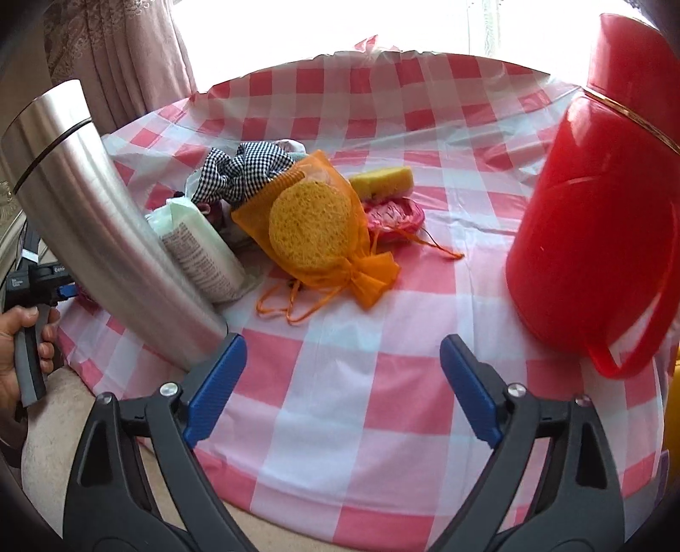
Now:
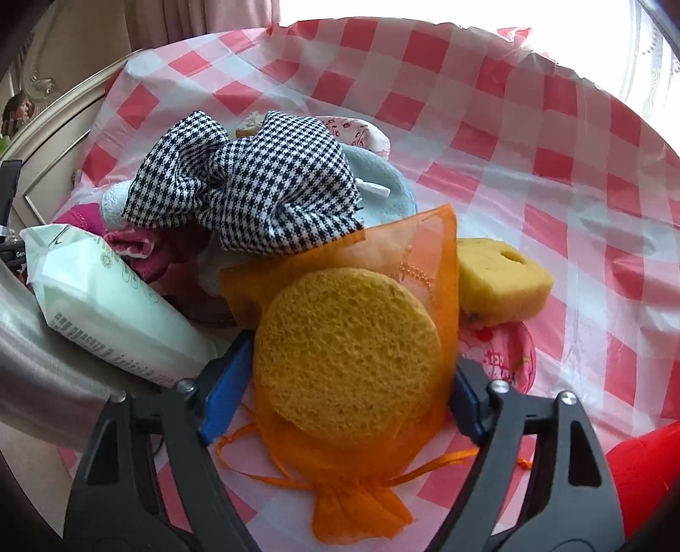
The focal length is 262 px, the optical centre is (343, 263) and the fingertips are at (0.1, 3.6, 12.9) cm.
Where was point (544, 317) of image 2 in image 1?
[429, 197]
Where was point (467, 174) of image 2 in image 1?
[360, 149]
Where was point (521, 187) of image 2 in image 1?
[399, 142]
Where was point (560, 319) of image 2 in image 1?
[442, 194]
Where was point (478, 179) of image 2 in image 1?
[368, 149]
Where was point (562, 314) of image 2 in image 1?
[443, 192]
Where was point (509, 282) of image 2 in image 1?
[382, 174]
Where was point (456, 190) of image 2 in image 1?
[354, 160]
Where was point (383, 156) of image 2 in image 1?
[303, 153]
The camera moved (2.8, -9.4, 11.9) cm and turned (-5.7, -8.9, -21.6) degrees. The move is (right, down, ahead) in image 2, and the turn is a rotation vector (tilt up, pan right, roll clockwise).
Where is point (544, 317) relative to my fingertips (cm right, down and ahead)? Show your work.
In image 1: (429, 197)
Lens distortion: too large to triangulate
Depth ≈ 14.3 cm
Right of the camera ≈ 14.2 cm
Down from the camera ≈ 3.8 cm
Offset = (right, down, depth) - fingertips = (14.2, 3.8, 14.3) - (0.1, 3.6, 12.9) = (14.1, 0.2, 1.4) cm
If I closed now, would that point be between the fingertips? no
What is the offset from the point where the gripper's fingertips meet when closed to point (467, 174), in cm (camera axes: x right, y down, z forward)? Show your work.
In image 1: (360, 149)
Lens distortion: significant, but it mostly cancels in the depth
With the camera's turn undone = (360, 149) rotated by (5.7, 8.9, 21.6) degrees = (453, 136)
Parallax in y = 136 - 174 = -38 px
Pixels from centre = 136 - 263 = -127 px
Depth = (focal length × move down - pixels from centre × move ahead) / parallax = (262 × (-9.4) - (-127) × 11.9) / (-38) = (-2462.8 - (-1511.3)) / (-38) = -951.5 / (-38) = 25.0 cm
Right of the camera ≈ 13.5 cm
Down from the camera ≈ -9.7 cm
Offset = (right, down, depth) - fingertips = (13.5, -9.7, 25.0) - (0.1, 3.6, 12.9) = (13.4, -13.3, 12.1) cm
If I closed now, would that point be between the fingertips? no
